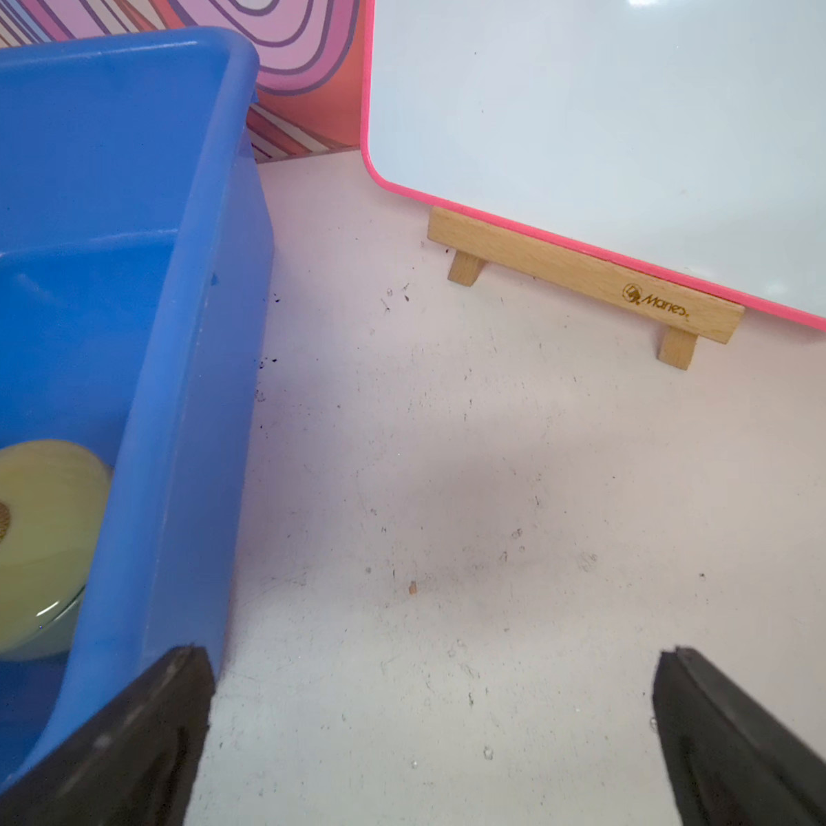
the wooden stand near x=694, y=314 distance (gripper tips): 24 centimetres
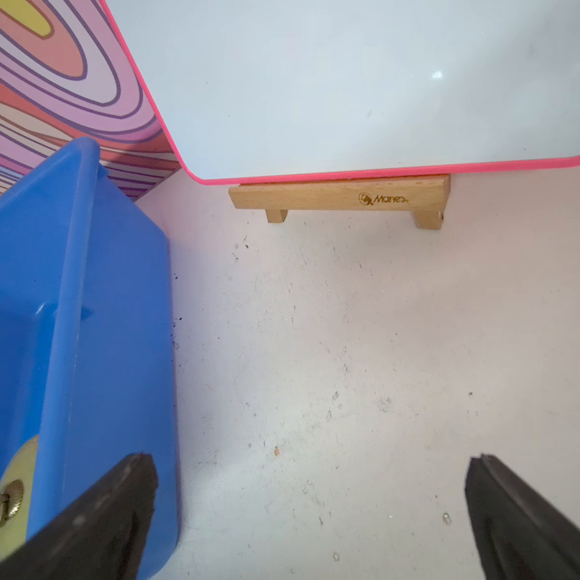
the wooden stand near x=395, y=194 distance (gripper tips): 19 centimetres
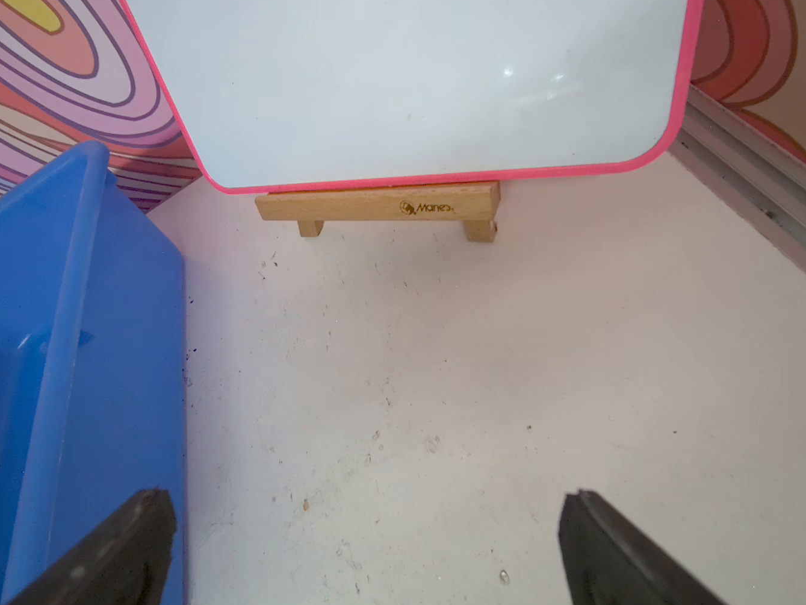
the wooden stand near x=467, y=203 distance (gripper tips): 20 centimetres
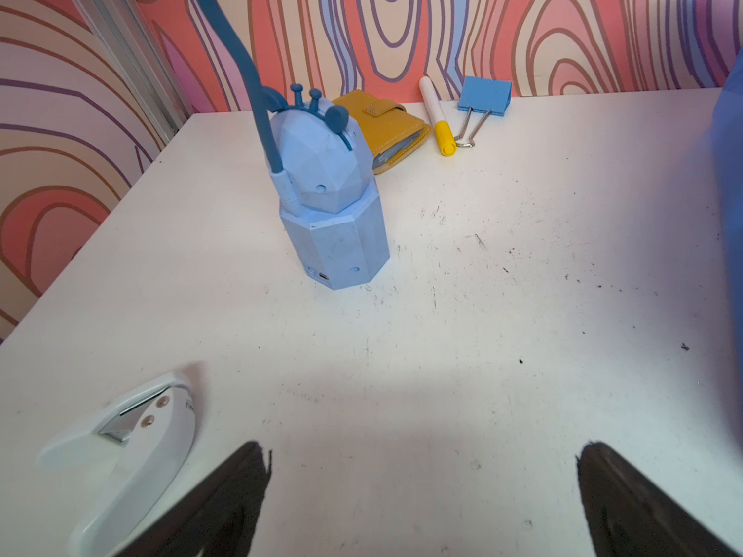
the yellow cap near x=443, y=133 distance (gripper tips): 27 centimetres
